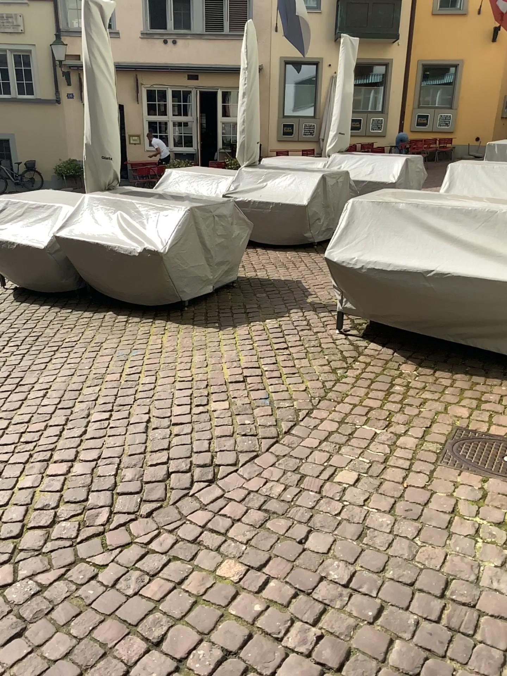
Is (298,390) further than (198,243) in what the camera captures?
No

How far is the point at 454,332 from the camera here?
3488 mm

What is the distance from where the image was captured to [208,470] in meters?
2.57

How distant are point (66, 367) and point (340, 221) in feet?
6.87

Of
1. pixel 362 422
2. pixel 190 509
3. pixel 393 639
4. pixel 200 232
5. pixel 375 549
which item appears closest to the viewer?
pixel 393 639

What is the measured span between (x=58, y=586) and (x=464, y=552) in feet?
4.68

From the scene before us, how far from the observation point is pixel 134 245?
15.2ft

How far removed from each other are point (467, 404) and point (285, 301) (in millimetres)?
2150

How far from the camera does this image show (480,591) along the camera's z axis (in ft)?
5.93

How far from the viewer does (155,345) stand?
406 cm

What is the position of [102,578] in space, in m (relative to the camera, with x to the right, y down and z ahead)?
(-0.53, 0.87, 1.98)

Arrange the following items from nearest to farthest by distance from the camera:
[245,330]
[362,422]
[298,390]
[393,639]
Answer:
[393,639] < [362,422] < [298,390] < [245,330]

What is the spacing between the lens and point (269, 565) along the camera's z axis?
1984mm

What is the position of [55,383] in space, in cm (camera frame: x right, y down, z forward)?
(-125, 33, 357)

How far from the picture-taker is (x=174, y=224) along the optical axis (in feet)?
15.4

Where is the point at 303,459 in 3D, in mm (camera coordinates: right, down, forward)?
(237, 597, 2604)

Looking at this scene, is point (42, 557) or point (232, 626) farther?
point (42, 557)

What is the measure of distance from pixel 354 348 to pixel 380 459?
51.7 inches

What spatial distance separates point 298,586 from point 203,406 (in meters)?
1.38

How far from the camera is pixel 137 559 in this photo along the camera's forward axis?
2.06 m

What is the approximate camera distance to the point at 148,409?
3131 mm

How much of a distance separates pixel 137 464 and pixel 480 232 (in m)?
2.38
